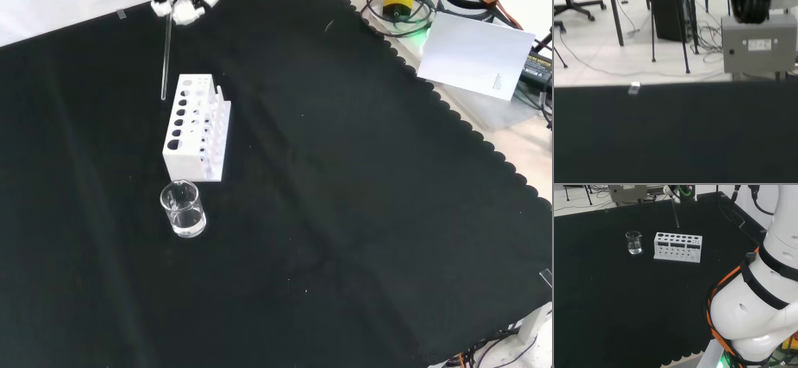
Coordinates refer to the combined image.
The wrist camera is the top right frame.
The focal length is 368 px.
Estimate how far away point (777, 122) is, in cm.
65.3
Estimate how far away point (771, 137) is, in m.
0.617
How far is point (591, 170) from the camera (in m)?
0.560
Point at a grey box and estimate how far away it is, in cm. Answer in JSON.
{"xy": [758, 45], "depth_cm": 220.4}
